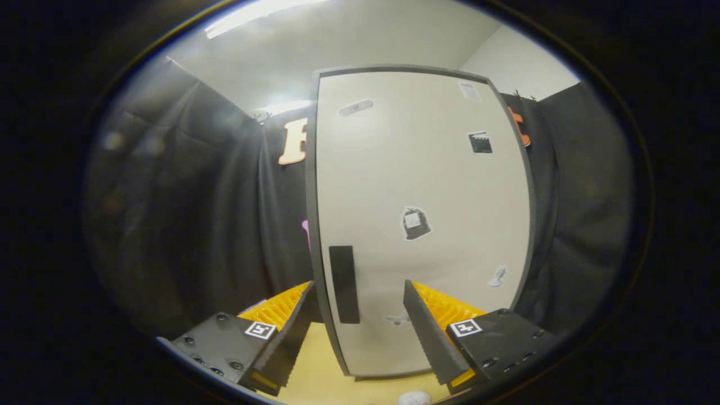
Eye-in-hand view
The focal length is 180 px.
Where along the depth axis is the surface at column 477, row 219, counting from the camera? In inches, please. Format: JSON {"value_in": 9}
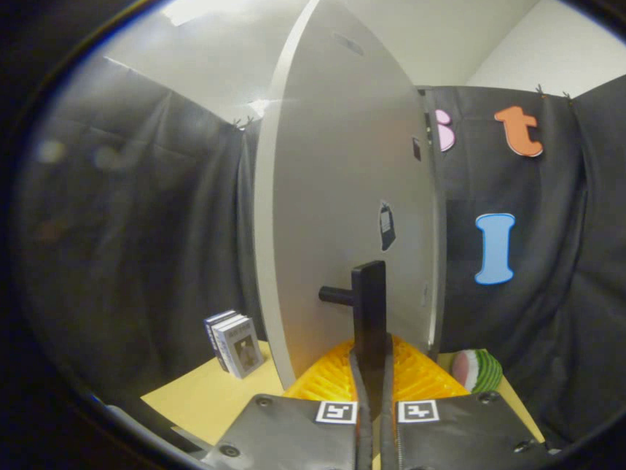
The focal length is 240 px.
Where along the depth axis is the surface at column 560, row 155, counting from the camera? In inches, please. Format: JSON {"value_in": 18}
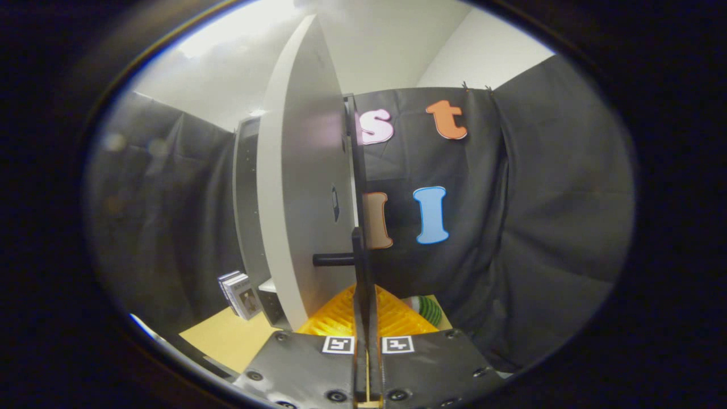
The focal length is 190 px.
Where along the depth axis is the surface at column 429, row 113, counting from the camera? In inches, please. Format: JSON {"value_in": 30}
